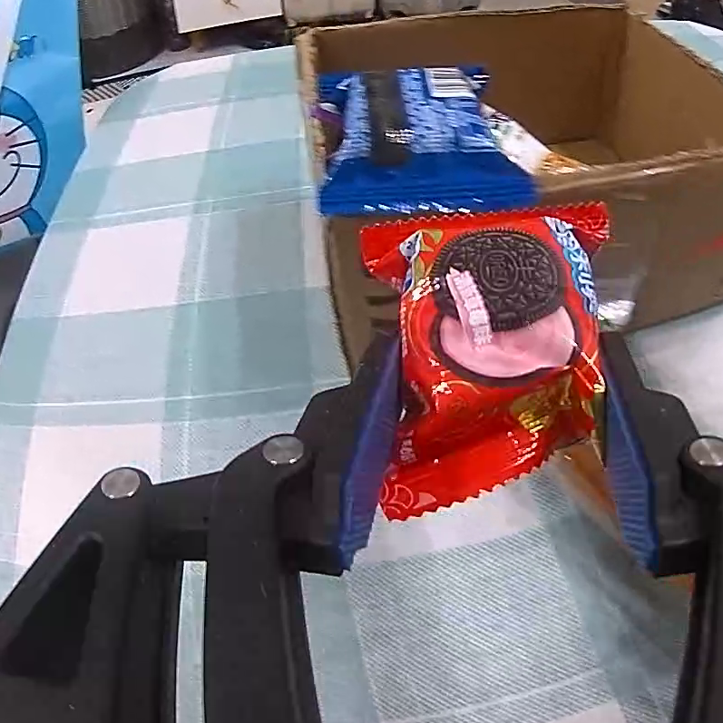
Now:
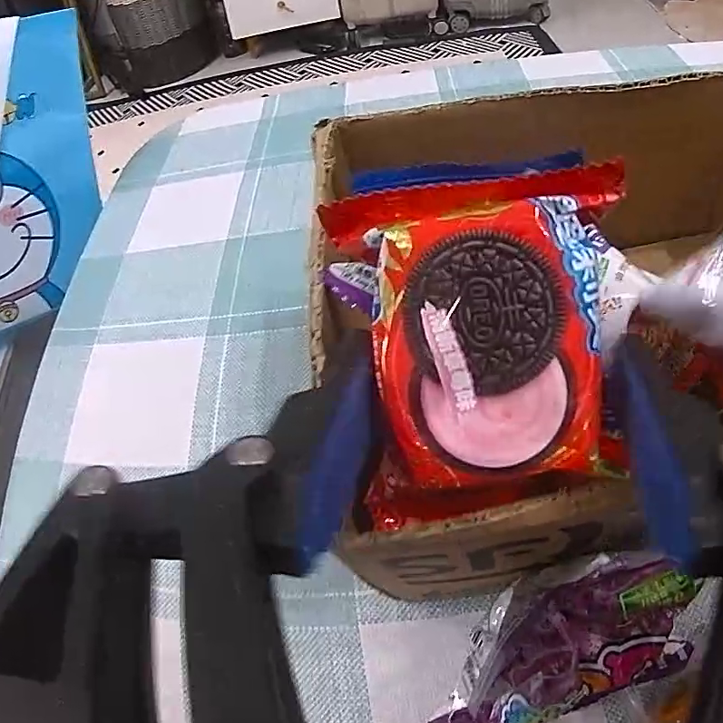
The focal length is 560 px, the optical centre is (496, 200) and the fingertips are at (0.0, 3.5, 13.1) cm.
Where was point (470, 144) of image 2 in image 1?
[413, 54]
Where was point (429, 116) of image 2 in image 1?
[386, 28]
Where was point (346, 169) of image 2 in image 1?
[319, 69]
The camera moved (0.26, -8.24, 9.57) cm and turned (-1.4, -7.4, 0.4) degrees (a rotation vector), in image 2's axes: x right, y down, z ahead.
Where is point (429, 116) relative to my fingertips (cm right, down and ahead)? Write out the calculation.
Same point in image 1: (386, 28)
Lens distortion: too large to triangulate
Depth by eye ≈ 25.0 cm
Right of the camera = (x - centre x) × depth / focal length = (429 - 496) × 25.0 / 560 = -3.0 cm
Down from the camera = (y - centre y) × depth / focal length = (116 - 200) × 25.0 / 560 = -3.8 cm
Offset = (right, down, depth) - fingertips = (-3.0, -3.8, 25.0) - (0.0, 3.5, 13.1) = (-3.0, -7.3, 11.9) cm
If I closed now, would that point be between the fingertips? no
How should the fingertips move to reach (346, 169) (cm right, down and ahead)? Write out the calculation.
Same point in image 1: (319, 69)
Lens distortion: too large to triangulate
Depth by eye ≈ 24.8 cm
Right of the camera ≈ -6.9 cm
Down from the camera ≈ -1.4 cm
Offset = (right, down, depth) - fingertips = (-6.9, -1.4, 24.8) - (0.0, 3.5, 13.1) = (-6.9, -4.9, 11.7) cm
If I closed now, would that point be between the fingertips? no
